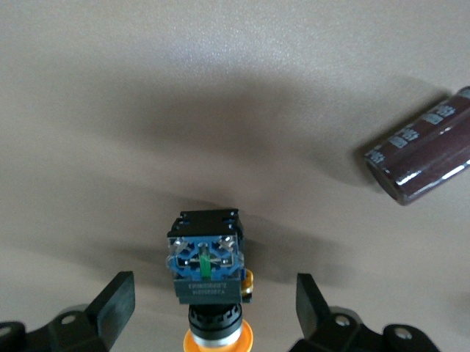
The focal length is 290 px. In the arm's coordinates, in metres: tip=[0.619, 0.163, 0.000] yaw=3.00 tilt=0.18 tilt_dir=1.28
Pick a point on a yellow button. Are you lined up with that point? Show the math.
Yellow button: at (212, 294)
Spot straight below the gripper: (218, 280)
Offset right in the image ~ 0.000 m
Offset up in the image ~ 0.010 m, ignoring height (the point only appears below the landing spot because of the viewpoint)
Image right, in the arm's axes = (cos(yaw), sin(yaw)) = (cos(3.00), sin(3.00)) = (-0.990, 0.141)
Image up, in the arm's axes = (-sin(yaw), cos(yaw)) = (-0.141, -0.990)
Move = offset right * image right + offset up * image up = 0.000 * (-0.990, 0.141) + 0.010 * (-0.141, -0.990) = (-0.001, -0.010) m
Goal = tip + move = (0.619, 0.163) + (-0.001, -0.010) = (0.618, 0.153) m
Distance to move = sqrt((-0.001)**2 + (-0.010)**2) = 0.010 m
Lined up (within 0.02 m)? 0.010 < 0.02, so yes
